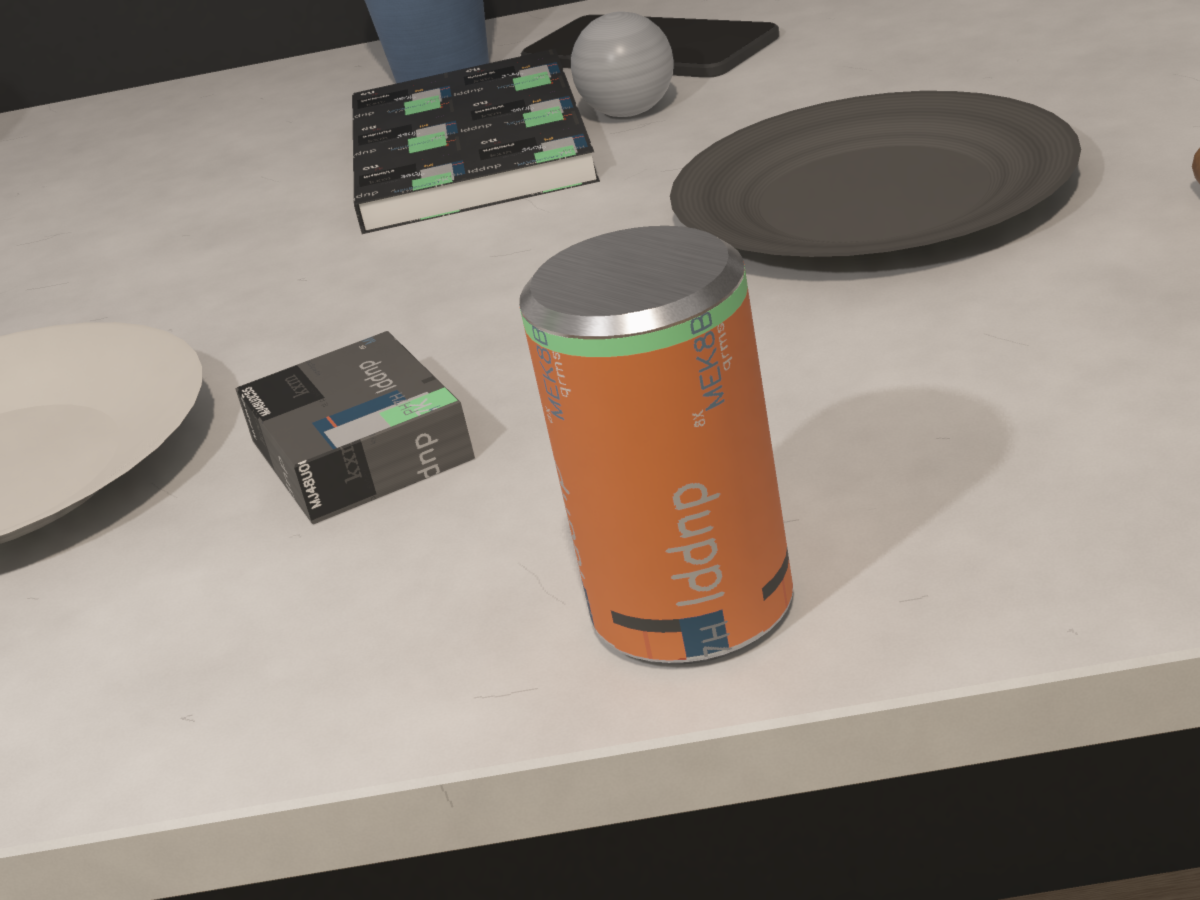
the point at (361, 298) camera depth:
32.0in.
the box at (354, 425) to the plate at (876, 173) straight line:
12.1in.
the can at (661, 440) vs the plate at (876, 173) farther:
The plate.
